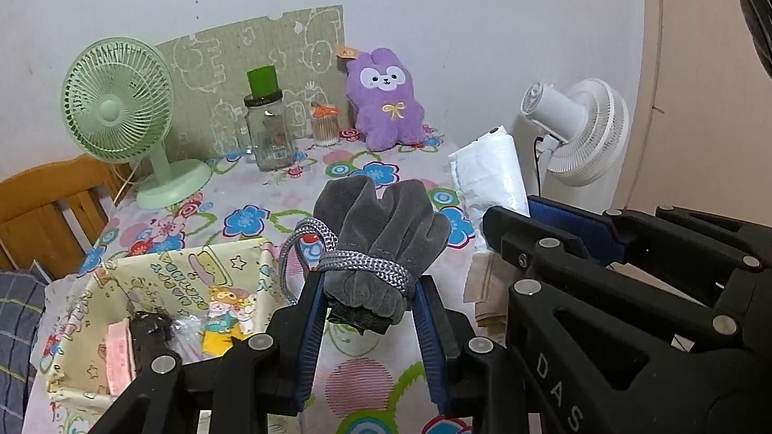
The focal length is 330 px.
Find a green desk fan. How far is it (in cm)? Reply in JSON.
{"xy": [120, 113], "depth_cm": 38.0}
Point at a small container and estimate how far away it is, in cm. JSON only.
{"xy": [324, 126], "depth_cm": 63.9}
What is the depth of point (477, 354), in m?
0.07
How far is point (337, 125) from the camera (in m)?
0.66
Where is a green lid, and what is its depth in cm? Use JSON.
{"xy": [263, 82], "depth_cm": 51.8}
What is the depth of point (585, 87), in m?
0.66
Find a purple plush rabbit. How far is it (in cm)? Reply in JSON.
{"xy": [388, 108], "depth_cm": 59.6}
